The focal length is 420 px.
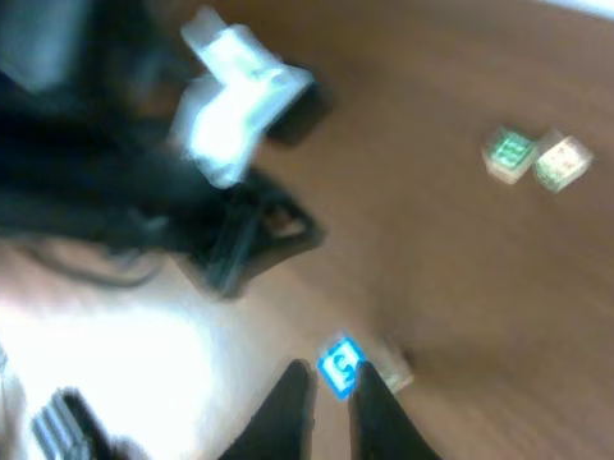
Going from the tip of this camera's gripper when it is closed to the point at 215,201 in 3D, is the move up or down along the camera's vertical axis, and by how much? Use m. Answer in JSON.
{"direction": "up", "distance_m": 0.050}

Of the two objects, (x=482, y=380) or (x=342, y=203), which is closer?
(x=482, y=380)

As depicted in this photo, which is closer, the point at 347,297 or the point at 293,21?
the point at 347,297

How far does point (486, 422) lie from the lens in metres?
0.356

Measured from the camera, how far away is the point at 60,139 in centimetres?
17.5

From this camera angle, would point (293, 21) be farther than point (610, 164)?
Yes

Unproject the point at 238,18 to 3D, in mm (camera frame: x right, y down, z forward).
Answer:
(-107, -333, 656)

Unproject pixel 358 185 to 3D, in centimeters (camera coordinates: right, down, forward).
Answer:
(6.1, -5.1, 47.8)

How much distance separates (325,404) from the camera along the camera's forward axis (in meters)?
0.421

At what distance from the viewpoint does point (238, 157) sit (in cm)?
21.4

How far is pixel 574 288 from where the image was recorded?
0.357 metres

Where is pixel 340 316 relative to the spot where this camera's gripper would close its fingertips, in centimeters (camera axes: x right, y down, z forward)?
(3.2, 5.7, 34.6)

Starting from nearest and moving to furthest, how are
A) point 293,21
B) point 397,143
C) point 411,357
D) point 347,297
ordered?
1. point 411,357
2. point 347,297
3. point 397,143
4. point 293,21

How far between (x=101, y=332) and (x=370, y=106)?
0.464 metres

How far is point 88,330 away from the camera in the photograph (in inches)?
22.99

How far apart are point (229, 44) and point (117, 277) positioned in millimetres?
449

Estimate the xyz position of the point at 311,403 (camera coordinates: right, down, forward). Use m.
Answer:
(0.005, 0.178, 0.427)

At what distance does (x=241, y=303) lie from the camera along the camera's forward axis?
497mm

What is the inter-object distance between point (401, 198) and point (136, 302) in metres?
0.373

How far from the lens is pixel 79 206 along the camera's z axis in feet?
0.592

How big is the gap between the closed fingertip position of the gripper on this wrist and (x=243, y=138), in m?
0.145

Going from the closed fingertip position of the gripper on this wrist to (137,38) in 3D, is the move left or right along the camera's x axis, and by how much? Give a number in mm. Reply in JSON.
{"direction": "left", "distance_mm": 71}

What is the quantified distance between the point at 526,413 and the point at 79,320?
22.29 inches

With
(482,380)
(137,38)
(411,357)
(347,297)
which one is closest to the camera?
(137,38)

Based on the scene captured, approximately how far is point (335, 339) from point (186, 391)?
7.68 inches

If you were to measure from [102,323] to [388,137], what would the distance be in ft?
1.481

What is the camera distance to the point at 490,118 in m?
0.436
